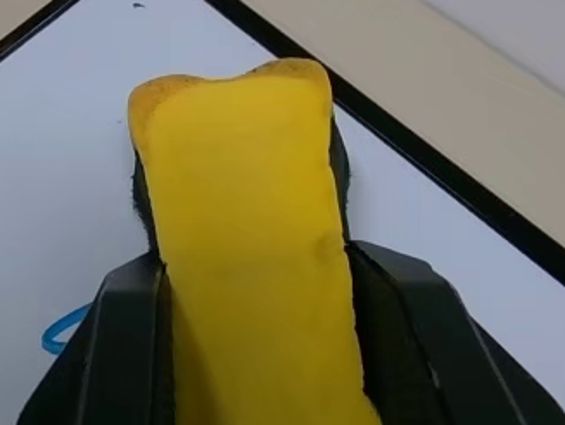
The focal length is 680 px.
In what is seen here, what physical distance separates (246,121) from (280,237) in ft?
0.060

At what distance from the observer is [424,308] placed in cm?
8.1

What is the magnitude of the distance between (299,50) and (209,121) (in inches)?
1.62

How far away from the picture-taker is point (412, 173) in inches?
4.78

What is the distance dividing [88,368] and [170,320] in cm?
1.8

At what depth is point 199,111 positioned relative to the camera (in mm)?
99

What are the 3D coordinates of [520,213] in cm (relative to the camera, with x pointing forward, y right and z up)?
(12.6, 4.2, 0.0)

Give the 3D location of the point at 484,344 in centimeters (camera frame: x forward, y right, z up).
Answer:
(7.6, 2.1, -1.4)

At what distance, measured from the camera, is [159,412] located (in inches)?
2.69

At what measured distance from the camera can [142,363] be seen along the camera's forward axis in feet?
0.234

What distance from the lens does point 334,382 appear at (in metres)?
0.088

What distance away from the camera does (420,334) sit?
0.251 ft

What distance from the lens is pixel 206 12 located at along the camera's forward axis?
5.16 inches

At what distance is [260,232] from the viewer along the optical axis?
0.093 m

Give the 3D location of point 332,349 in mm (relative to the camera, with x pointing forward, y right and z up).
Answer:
(89, 6, -18)

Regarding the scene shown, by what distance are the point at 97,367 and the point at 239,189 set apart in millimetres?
35
